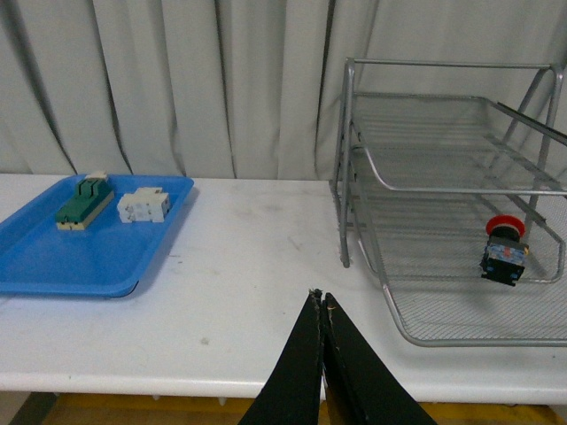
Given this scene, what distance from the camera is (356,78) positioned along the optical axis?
0.62 meters

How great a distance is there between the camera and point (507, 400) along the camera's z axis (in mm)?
350

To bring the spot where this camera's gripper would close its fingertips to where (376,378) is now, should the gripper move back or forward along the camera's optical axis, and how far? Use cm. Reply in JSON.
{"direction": "back", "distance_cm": 3.4}

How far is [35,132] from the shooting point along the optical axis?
0.71 m

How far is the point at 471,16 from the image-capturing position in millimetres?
568

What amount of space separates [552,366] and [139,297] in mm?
486

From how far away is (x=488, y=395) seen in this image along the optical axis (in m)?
0.35

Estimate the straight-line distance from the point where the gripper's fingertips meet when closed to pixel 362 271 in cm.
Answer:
42.3

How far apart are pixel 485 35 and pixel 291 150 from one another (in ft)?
1.26

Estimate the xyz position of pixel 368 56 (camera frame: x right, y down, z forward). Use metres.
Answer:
(0.146, -0.278, 0.606)

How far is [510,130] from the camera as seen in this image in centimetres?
57.5

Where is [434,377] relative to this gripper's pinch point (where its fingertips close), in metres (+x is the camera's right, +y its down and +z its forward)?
(0.148, 0.144, 0.262)

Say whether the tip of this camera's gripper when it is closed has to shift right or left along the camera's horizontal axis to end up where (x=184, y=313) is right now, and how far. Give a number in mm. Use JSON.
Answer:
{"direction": "left", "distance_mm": 131}

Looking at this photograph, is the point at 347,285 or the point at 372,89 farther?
the point at 372,89

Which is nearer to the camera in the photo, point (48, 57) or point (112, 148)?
point (48, 57)

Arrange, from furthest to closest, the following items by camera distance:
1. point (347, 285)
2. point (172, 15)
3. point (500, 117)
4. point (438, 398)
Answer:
point (500, 117)
point (172, 15)
point (347, 285)
point (438, 398)

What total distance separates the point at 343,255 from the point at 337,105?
292mm

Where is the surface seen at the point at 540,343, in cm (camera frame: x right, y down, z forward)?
(21.5, 10.5, 29.3)

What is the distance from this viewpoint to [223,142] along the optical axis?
2.324 ft

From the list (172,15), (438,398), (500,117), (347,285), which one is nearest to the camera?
(438,398)

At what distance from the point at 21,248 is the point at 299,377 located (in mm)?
632

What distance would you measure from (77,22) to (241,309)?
1.802ft

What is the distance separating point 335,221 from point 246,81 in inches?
11.72

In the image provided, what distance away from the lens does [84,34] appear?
23.53 inches

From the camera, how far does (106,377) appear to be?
362 mm

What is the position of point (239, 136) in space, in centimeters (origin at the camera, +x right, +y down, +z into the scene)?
(-8.6, -16.0, 69.7)

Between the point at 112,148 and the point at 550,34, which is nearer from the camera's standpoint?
the point at 550,34
